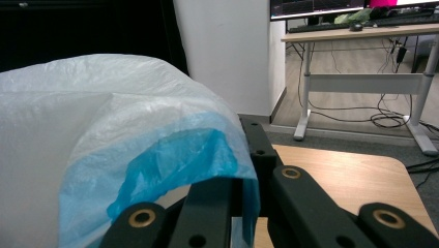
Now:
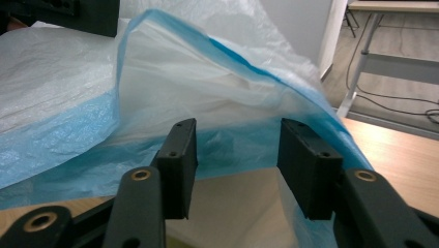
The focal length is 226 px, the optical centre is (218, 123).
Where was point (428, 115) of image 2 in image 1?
[372, 120]
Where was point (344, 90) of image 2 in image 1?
[299, 109]
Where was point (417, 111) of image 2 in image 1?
[364, 118]
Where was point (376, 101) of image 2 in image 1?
[328, 115]
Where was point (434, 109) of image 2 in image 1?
[377, 113]
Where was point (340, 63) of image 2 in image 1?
[292, 85]
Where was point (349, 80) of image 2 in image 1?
[301, 99]
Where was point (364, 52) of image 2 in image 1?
[307, 74]
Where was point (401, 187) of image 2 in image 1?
hidden
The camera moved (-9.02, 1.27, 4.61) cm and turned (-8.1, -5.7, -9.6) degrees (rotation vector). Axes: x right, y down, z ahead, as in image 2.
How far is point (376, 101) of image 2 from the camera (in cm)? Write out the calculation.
Same point in image 1: (328, 115)
Lens distortion: small
With the camera's turn undone = (328, 115) rotated by (8.1, 5.7, 9.6) degrees = (361, 103)
Shift in x = 361 − 376 = -15 px
Pixels from centre = 361 − 218 = 143 px
Depth = (focal length × move right − pixels from centre × move ahead) / shift = (226 × (-9.02) − 143 × 4.61) / (-15) = (-2038.52 − 659.23) / (-15) = -2697.75 / (-15) = 179.8 cm
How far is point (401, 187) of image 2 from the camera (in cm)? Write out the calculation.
Same point in image 1: hidden, so can't triangulate
Depth by eye ≈ 32.3 cm
